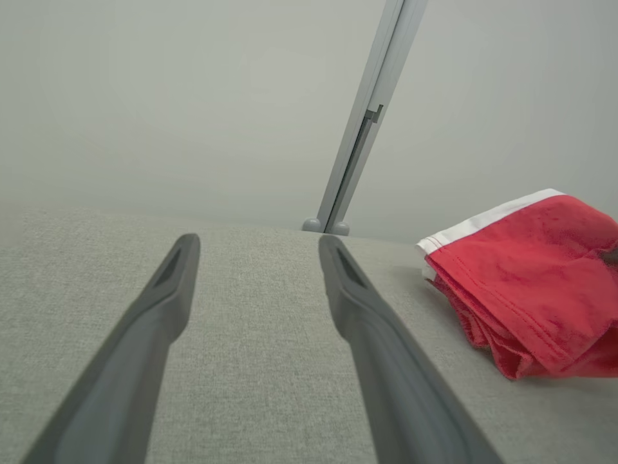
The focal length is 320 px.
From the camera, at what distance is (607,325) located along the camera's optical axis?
0.238 meters

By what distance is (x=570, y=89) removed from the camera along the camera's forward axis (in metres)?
0.685

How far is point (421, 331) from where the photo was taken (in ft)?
0.932

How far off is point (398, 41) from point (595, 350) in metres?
0.540

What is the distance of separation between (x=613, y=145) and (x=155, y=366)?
1055mm

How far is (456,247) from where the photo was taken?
32.0 cm

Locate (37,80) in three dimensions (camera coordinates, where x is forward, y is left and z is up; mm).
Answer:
(475, 466, 263)

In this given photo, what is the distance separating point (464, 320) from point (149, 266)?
0.284 m

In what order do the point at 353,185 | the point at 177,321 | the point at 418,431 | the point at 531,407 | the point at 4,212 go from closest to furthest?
the point at 418,431 < the point at 177,321 < the point at 531,407 < the point at 4,212 < the point at 353,185

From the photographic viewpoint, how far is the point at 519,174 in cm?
77.5

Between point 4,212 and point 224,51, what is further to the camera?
point 224,51

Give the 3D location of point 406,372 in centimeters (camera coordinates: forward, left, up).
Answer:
(6.6, -1.9, -2.8)

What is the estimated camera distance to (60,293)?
214 mm

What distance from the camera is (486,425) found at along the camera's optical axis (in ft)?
0.724

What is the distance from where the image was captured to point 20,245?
0.247 meters

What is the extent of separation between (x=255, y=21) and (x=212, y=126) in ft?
0.629

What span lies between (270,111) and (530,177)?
624 mm

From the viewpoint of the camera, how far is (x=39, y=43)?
449 millimetres

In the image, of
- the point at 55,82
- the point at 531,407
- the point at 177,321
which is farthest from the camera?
the point at 55,82

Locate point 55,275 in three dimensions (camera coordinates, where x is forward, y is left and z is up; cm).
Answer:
(22.8, 20.1, -3.5)

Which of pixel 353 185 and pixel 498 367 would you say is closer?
pixel 498 367

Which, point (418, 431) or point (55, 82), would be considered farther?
point (55, 82)

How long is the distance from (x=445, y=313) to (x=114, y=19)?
62.5 centimetres
